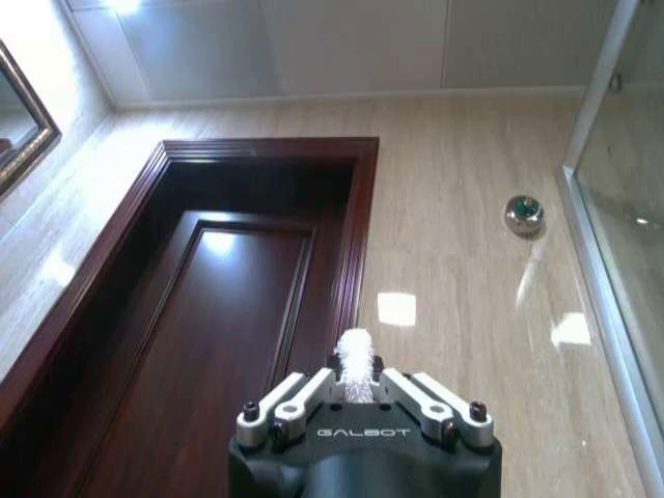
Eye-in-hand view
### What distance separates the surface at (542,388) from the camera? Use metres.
approximately 0.657 meters

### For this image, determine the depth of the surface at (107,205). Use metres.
approximately 1.139 meters

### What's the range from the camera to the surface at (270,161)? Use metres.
approximately 1.143 meters

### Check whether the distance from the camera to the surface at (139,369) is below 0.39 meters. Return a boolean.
false

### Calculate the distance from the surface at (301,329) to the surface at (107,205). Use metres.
approximately 0.776 meters

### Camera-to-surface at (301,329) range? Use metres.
approximately 0.911 meters

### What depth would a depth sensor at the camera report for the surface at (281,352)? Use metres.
approximately 0.884 meters

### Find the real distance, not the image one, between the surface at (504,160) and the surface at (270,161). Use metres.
approximately 0.746 meters

